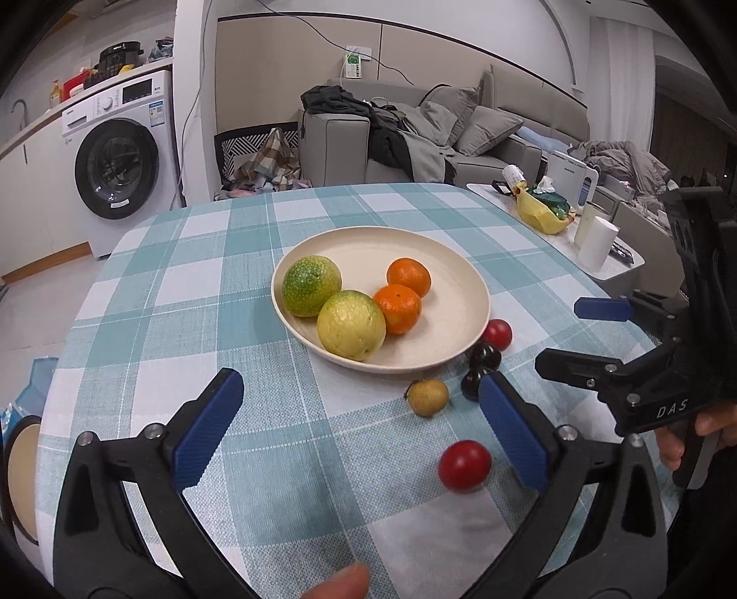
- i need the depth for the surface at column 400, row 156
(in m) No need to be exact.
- about 1.21 m
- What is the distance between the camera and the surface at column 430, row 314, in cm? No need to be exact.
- about 28 cm
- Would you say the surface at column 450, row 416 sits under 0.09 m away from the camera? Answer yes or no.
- no
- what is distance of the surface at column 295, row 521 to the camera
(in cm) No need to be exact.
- about 13 cm
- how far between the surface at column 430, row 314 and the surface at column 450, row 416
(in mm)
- about 111 mm
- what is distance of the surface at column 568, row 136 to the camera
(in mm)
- about 2057 mm
